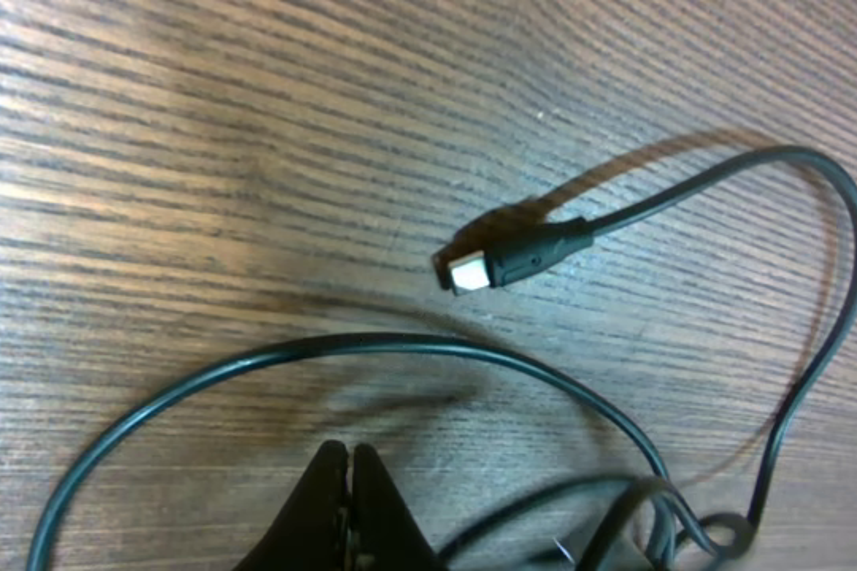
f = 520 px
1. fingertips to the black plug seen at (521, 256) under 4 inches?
Yes.
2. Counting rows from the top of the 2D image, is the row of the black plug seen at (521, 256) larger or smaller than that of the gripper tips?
Smaller.
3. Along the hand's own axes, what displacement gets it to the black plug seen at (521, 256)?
Right by 1.3 inches / up by 1.3 inches / forward by 0.8 inches.
